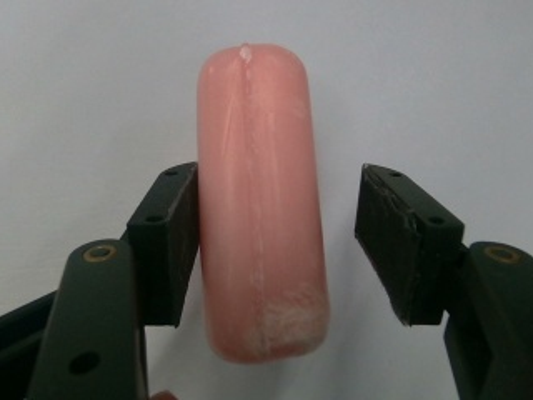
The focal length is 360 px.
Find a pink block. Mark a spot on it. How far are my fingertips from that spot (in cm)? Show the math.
Where the fingertips would meet: pixel (272, 184), depth ~ 10.8 cm
Pink block: pixel (267, 307), depth ~ 8.1 cm
Forward = object depth - fingertip depth = 8.1 - 10.8 = -2.7 cm
Right of the fingertips ~ -0.2 cm
Down from the fingertips ~ 2.9 cm
Straight-line distance = sqrt(forward**2 + right**2 + down**2) = sqrt((-2.7)**2 + (-0.2)**2 + 2.9**2) = 4.0 cm
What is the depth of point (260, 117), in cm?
8.8
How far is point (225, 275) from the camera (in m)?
0.08
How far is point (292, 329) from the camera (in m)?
0.08
